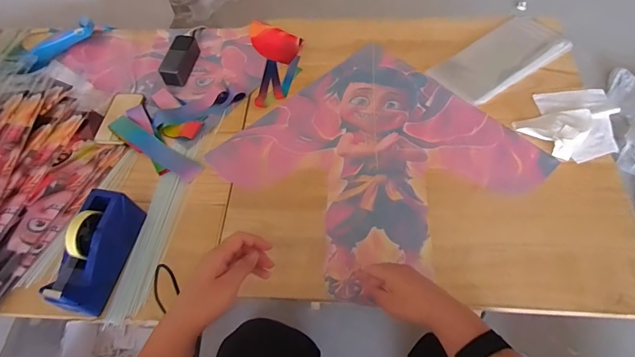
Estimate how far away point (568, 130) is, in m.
0.816
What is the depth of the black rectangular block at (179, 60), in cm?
98.3
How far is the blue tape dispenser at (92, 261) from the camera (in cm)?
67.9
